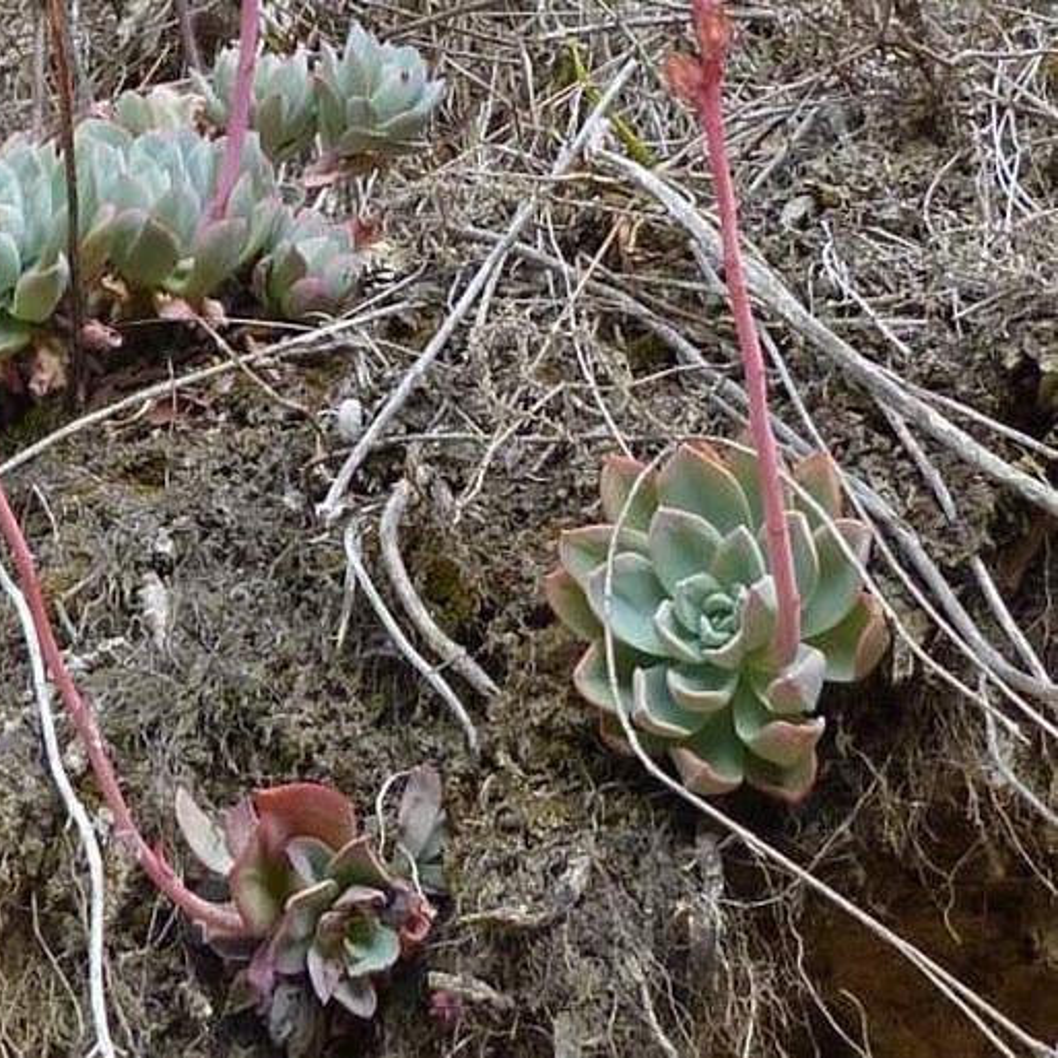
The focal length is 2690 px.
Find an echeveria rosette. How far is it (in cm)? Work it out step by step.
Position in the image: (714, 617)
Endpoints: (665, 465), (784, 799)
Span in the image = √((784 - 665)² + (799 - 465)²) = 355 px
Actual span ≈ 11.6 cm
Depth = focal length · actual span / span in the image = 2690 · 11.6 / 355 = 87.9 cm
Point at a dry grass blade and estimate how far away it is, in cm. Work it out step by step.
Position in the image: (467, 300)
Endpoints: (318, 514), (632, 60)
Span in the image = √((632 - 318)² + (514 - 60)²) = 552 px
Actual span ≈ 21.4 cm
Depth = focal length · actual span / span in the image = 2690 · 21.4 / 552 = 104.3 cm
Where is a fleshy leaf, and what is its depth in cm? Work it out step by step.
Position in the image: (836, 574)
Endpoints: (811, 638), (852, 520)
Span in the image = √((852 - 811)² + (638 - 520)²) = 125 px
Actual span ≈ 4.1 cm
Depth = focal length · actual span / span in the image = 2690 · 4.1 / 125 = 88.2 cm
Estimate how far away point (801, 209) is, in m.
1.097
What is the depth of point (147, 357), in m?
1.066
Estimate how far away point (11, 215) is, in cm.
101.2
